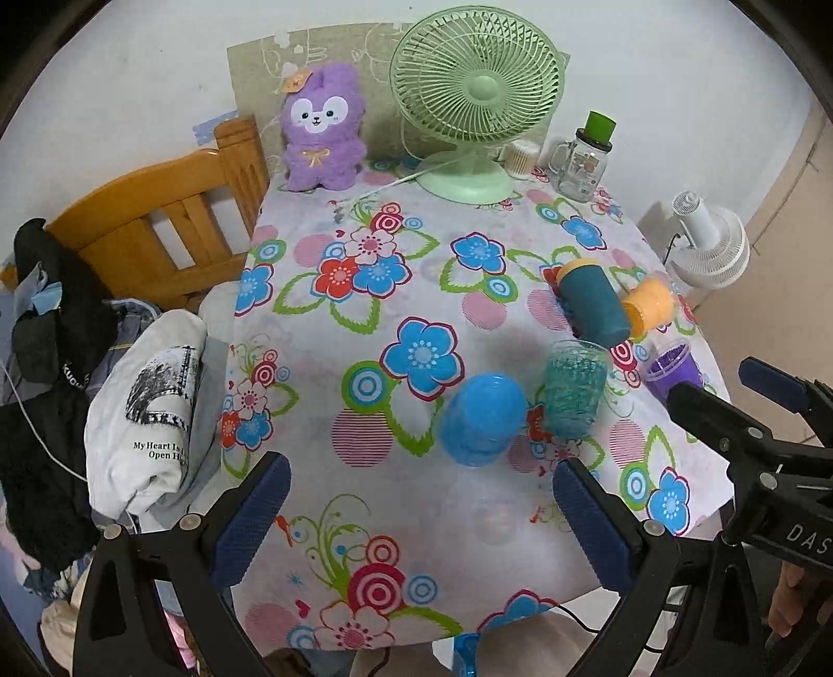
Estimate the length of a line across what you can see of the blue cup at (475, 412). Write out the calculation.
True span ~ 5.7 cm
Endpoints: (454, 396), (512, 442)
Apparent span = sqrt((512 - 454)**2 + (442 - 396)**2) = 74 px
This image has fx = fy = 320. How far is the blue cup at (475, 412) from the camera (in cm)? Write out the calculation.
Depth = focal length * true span / apparent span = 320 * 5.7 / 74 = 24.6 cm
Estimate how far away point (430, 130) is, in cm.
34.8
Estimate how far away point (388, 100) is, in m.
0.420
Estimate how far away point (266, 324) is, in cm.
34.0
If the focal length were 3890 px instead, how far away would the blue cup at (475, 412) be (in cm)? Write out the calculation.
Depth = focal length * true span / apparent span = 3890 * 5.7 / 74 = 299.6 cm
